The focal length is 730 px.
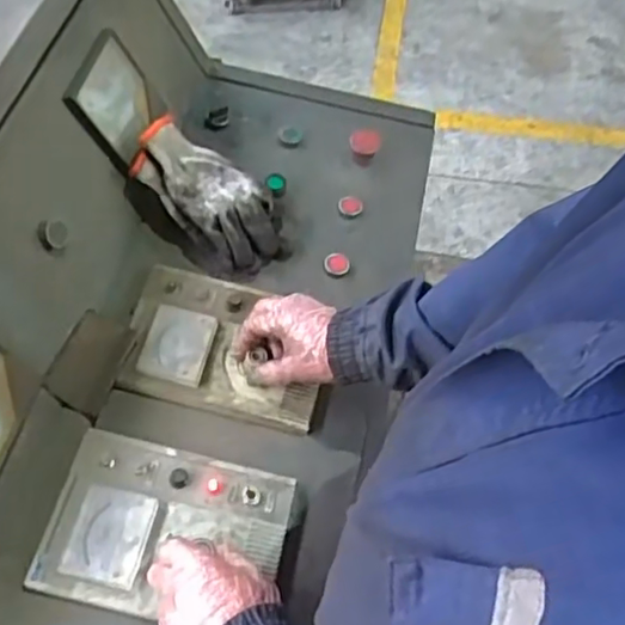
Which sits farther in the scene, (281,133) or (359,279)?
(281,133)

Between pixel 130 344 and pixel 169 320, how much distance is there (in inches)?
2.23

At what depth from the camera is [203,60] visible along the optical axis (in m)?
1.01

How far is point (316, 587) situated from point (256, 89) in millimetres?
673

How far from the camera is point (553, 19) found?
7.529ft

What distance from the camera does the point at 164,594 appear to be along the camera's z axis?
581mm

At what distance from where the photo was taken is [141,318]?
31.00 inches

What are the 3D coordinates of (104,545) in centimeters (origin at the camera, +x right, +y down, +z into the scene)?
(-18.8, 21.0, 65.4)

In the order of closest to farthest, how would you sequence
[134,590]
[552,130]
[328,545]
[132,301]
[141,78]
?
[134,590] < [328,545] < [132,301] < [141,78] < [552,130]

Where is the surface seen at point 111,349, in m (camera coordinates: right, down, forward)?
(-0.219, 0.040, 0.788)

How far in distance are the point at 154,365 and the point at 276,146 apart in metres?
0.35

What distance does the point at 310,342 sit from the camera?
707 mm

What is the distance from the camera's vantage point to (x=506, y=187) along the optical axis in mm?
2312

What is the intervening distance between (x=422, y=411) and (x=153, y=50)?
2.308 ft

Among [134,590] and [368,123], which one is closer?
[134,590]

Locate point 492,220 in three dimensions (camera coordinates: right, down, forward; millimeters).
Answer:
(572, -292, 2317)

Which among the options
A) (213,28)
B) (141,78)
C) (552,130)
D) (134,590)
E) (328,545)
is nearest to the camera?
(134,590)

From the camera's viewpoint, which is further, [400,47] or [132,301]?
[400,47]

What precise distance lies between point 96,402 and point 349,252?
13.51 inches

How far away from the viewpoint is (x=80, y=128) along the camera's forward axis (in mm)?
825

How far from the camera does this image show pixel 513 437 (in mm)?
309

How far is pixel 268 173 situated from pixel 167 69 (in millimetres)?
203

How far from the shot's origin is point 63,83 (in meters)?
0.81
